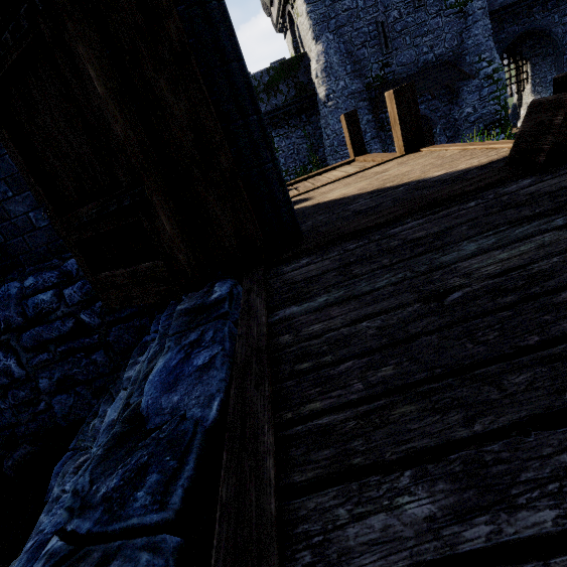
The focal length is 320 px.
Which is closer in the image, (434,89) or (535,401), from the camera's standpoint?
(535,401)

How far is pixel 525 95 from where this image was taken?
28194 millimetres

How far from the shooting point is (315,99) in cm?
2345

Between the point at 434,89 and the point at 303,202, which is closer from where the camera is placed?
the point at 303,202

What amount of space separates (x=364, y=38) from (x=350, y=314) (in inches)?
960

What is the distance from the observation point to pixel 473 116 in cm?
2153

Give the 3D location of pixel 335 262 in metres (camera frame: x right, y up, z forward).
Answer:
(0.35, 0.14, 2.18)

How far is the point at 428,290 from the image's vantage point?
149cm

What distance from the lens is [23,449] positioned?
303 cm

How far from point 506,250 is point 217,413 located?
1528 millimetres

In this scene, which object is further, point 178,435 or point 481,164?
point 481,164

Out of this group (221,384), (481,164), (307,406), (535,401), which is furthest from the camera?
(481,164)

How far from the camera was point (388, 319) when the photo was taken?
139 centimetres

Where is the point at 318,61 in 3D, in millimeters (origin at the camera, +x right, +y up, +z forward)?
(2151, 13670, 20118)

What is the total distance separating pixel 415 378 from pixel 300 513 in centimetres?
53

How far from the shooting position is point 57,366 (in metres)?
3.28

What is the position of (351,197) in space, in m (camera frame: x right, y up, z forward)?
(0.79, 1.00, 3.80)

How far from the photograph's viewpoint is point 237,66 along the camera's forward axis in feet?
7.49

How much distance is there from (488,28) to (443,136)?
6.28 meters

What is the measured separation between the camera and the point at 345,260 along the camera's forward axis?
7.04 feet

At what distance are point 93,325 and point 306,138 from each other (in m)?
24.6

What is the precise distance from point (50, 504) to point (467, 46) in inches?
1091

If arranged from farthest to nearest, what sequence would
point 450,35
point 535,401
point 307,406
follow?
point 450,35 > point 307,406 > point 535,401
